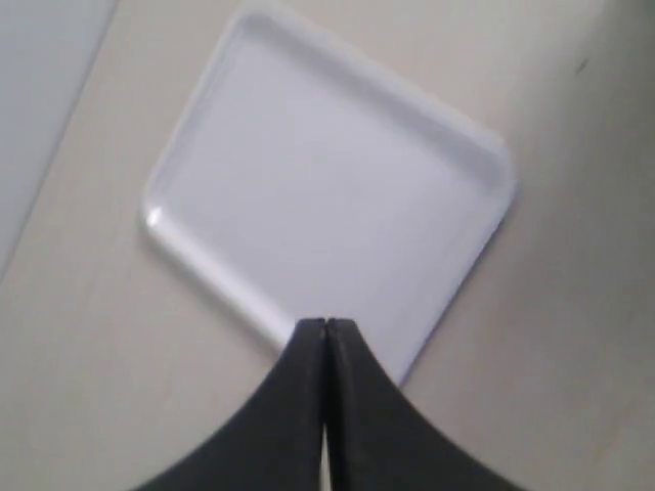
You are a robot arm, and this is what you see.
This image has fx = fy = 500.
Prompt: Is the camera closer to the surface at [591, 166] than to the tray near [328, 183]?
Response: Yes.

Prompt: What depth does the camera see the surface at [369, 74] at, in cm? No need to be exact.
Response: About 38 cm.

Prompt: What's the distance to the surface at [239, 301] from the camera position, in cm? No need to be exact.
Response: About 41 cm.

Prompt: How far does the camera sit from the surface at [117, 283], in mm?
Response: About 456 mm.

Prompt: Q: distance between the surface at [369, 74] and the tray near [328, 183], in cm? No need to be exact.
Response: About 9 cm.

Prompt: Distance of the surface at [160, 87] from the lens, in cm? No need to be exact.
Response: About 45 cm.

